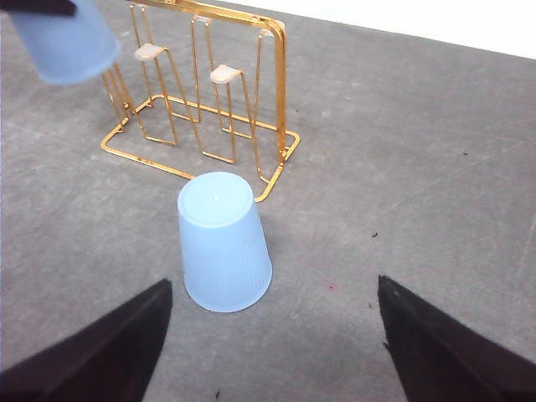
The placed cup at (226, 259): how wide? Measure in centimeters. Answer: 6.6
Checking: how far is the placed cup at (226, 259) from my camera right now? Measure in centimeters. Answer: 28.7
